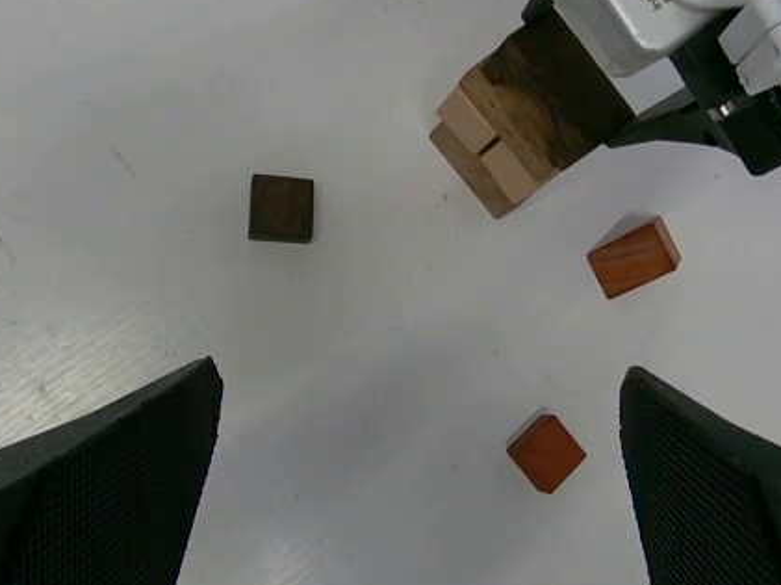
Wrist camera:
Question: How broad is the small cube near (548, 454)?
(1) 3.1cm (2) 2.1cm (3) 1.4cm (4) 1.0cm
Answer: (1)

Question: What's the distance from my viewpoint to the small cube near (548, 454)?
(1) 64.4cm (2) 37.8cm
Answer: (2)

